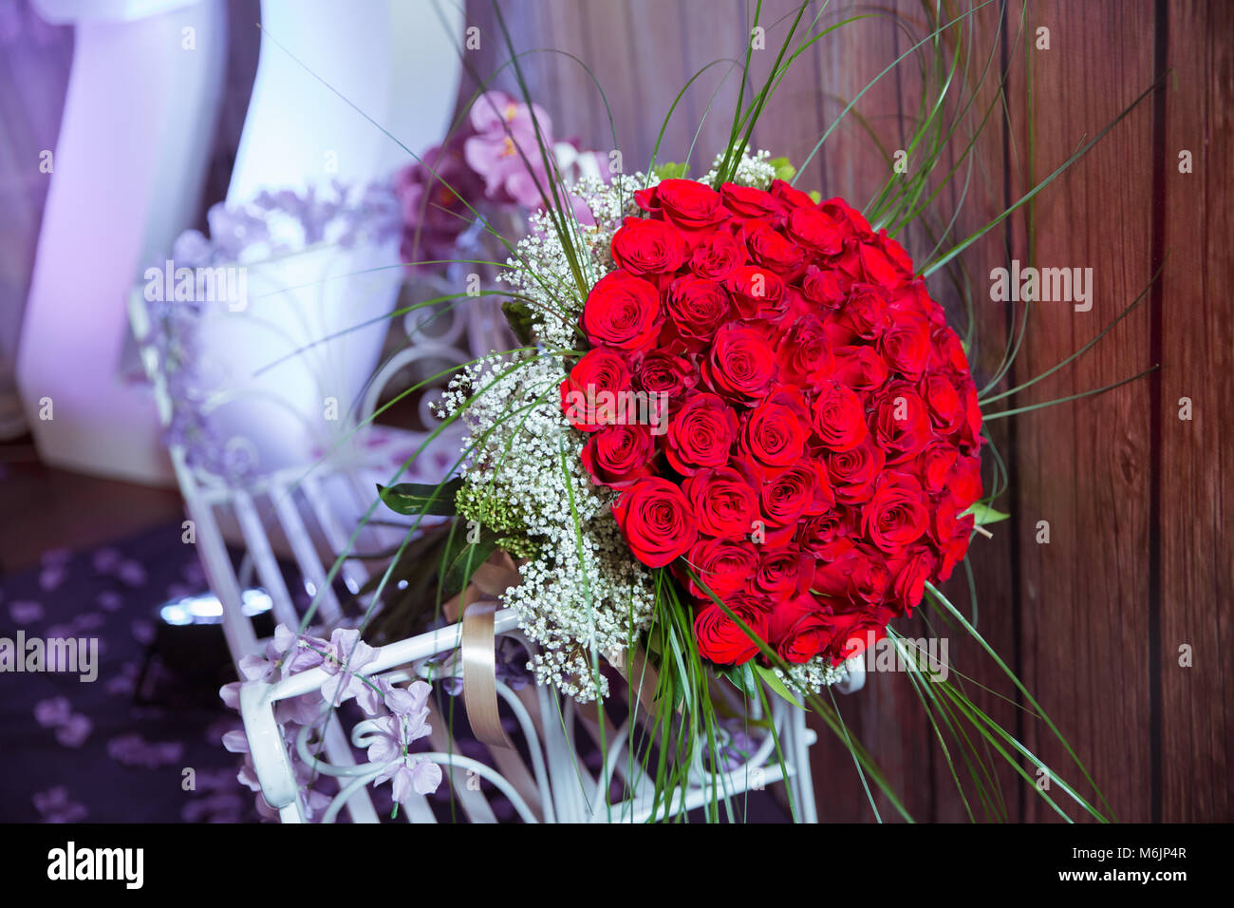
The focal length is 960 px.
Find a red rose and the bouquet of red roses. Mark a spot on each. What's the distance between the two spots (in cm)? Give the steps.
Red rose: at (655, 521), depth ≈ 65.5 cm
Bouquet of red roses: at (776, 416), depth ≈ 66.2 cm
Difference across the image ≈ 11.0 cm
Depth difference = 66.2 − 65.5 = 0.7 cm
Straight-line distance = √(difference across the image² + depth difference²) = √(11.0² + 0.7²) = 11.0 cm
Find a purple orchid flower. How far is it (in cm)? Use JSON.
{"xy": [345, 665], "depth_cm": 74.7}
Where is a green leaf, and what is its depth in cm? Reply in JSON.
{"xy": [420, 497], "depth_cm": 78.9}
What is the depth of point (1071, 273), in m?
0.893
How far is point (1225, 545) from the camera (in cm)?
77.9
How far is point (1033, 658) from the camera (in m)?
1.006
